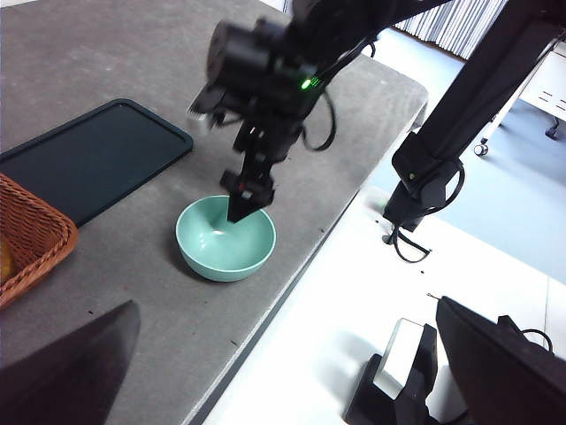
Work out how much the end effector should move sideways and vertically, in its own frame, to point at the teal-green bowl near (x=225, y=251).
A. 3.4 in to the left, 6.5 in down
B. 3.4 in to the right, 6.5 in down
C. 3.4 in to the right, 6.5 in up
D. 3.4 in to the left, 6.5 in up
A
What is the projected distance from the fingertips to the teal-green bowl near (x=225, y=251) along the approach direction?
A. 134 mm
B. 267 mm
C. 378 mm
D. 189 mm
C
